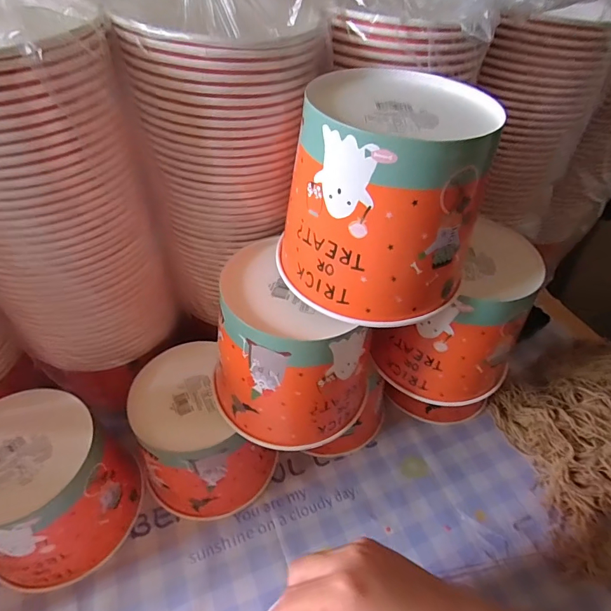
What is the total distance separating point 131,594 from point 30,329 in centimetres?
28.1

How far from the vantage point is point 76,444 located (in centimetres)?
38.0

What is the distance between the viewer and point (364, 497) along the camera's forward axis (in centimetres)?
48.7

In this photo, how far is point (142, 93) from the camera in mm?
310

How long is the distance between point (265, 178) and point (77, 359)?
26.2 cm

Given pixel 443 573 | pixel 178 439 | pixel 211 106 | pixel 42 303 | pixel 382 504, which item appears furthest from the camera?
pixel 382 504

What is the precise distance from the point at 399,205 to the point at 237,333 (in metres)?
0.15

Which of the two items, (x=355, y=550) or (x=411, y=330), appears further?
(x=411, y=330)

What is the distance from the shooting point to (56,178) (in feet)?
0.95

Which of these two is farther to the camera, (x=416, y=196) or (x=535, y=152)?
(x=535, y=152)

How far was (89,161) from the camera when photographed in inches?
11.78

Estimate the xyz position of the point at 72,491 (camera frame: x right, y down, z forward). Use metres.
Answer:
(-0.206, 0.164, 0.359)

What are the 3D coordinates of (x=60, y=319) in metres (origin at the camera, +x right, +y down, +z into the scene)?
(-0.221, 0.012, 0.369)

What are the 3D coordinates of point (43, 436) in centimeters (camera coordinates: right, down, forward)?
(-24.9, 12.4, 38.8)

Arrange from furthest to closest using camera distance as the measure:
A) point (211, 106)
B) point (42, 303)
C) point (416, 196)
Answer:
point (42, 303) → point (211, 106) → point (416, 196)

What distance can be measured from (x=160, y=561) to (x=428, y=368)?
34.4 centimetres

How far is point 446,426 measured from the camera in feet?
1.83

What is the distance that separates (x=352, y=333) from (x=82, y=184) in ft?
0.76

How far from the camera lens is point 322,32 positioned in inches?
12.27

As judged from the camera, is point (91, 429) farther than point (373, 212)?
Yes

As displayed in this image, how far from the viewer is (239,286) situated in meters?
0.34

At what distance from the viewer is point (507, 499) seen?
1.639 ft

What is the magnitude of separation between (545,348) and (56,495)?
70.5 centimetres
